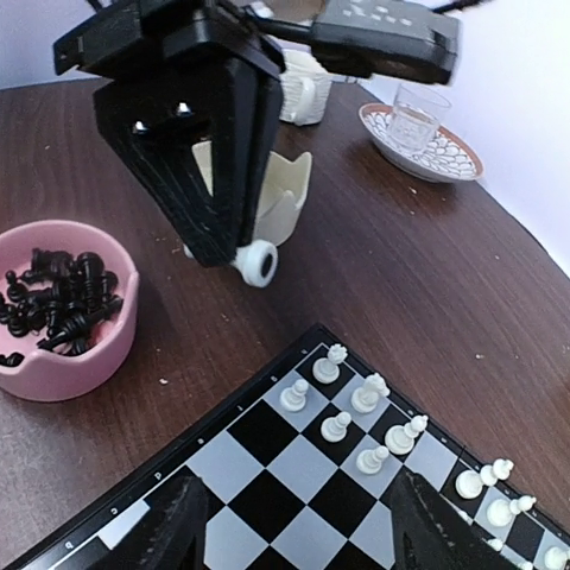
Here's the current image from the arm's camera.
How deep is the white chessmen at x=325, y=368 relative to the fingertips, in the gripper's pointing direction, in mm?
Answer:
150 mm
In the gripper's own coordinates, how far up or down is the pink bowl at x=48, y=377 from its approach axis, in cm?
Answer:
down by 3.4 cm
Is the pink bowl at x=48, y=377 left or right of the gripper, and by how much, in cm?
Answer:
left by 13.3 cm
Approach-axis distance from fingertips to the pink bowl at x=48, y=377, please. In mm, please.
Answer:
86 mm
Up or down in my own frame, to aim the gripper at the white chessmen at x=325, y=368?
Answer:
down
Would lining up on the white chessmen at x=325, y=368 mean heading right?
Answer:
yes
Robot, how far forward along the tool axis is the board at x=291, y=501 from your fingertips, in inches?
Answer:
2.8 in
